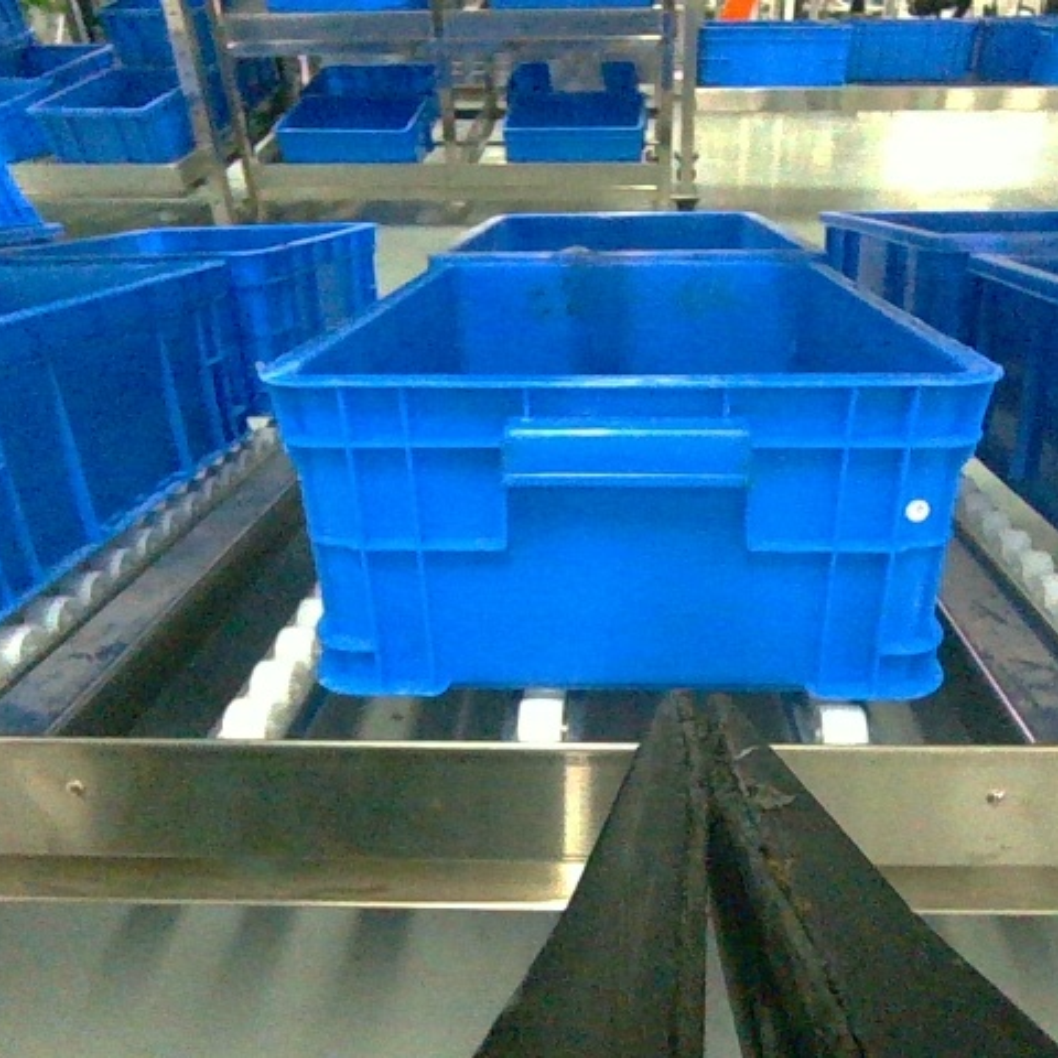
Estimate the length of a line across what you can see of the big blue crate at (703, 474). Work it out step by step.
Actual size ≈ 29.0 cm
Edges: (297, 471), (956, 477)
Apparent size = √((956 − 297)² + (477 − 471)²) = 659 px
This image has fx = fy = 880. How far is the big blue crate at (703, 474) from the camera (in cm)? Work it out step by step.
Distance = focal length × actual size ÷ apparent size = 880 × 29.0 ÷ 659 = 38.7 cm
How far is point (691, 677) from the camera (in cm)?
43.0
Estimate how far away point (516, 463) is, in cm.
36.5
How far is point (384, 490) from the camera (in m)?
0.390
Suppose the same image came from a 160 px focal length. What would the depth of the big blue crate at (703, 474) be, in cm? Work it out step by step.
Distance = focal length × actual size ÷ apparent size = 160 × 29.0 ÷ 659 = 7.0 cm
